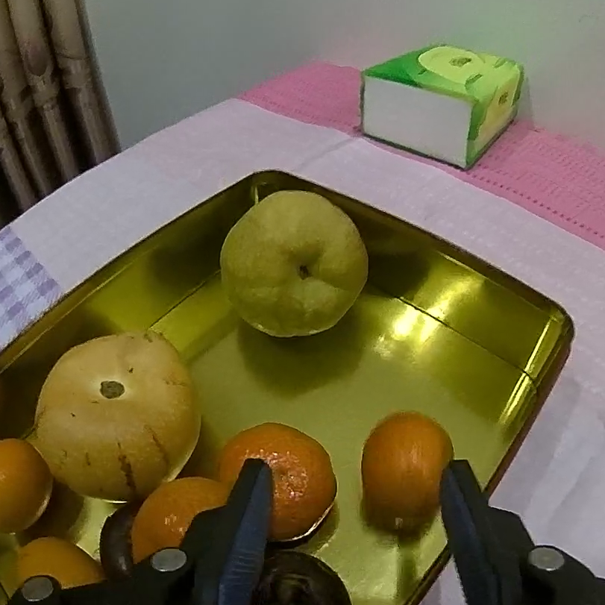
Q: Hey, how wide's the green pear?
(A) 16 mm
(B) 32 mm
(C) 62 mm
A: C
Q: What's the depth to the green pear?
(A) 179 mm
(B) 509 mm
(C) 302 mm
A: A
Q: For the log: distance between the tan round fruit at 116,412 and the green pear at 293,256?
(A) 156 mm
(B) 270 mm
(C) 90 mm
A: C
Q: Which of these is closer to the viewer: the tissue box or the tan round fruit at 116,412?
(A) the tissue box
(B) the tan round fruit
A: B
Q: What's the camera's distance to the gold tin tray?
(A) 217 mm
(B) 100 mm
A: A
